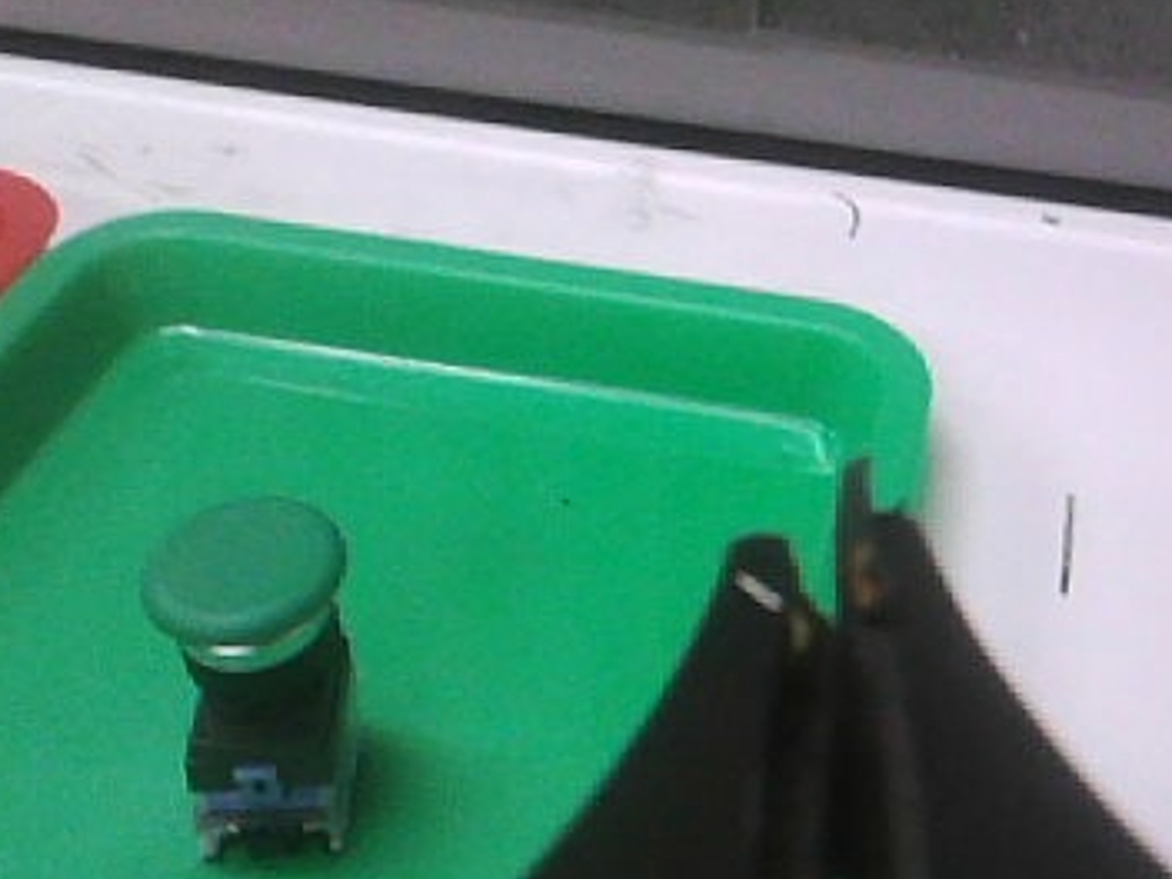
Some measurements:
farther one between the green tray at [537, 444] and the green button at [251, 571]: the green tray
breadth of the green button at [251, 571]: 0.04 m
